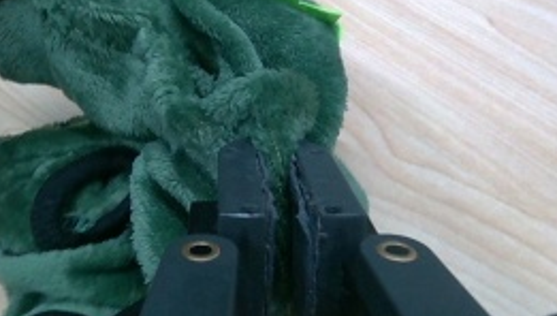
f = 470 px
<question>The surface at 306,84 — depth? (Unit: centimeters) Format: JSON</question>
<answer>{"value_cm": 11.3}</answer>
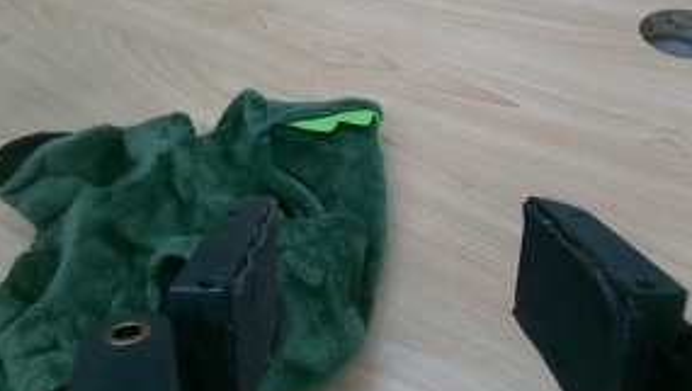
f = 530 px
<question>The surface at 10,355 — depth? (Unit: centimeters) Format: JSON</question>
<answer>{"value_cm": 18.6}</answer>
